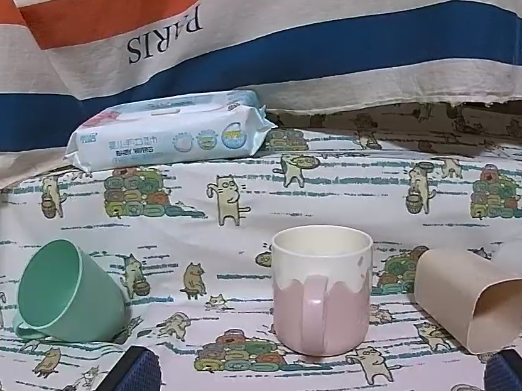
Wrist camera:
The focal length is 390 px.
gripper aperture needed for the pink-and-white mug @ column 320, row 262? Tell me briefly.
It's about 7.6 cm across.
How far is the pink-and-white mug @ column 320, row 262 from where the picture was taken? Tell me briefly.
27.8 cm.
